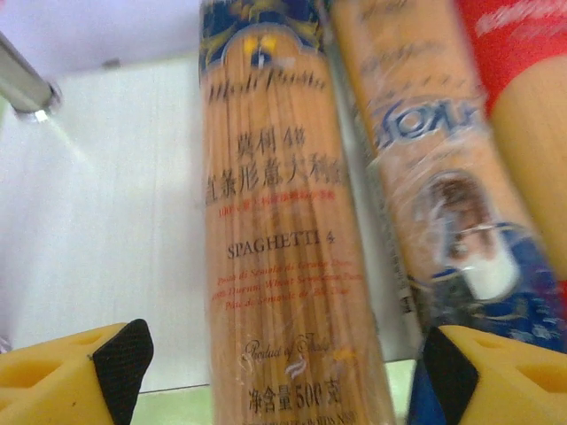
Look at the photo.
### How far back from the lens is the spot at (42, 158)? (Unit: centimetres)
Approx. 20.4 cm

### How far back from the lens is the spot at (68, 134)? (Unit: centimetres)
Approx. 21.1 cm

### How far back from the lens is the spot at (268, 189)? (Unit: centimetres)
Approx. 15.8 cm

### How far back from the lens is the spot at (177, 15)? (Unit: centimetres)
Approx. 25.7 cm

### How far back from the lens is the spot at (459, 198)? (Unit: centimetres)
Approx. 14.7 cm

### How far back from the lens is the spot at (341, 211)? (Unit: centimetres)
Approx. 15.0 cm

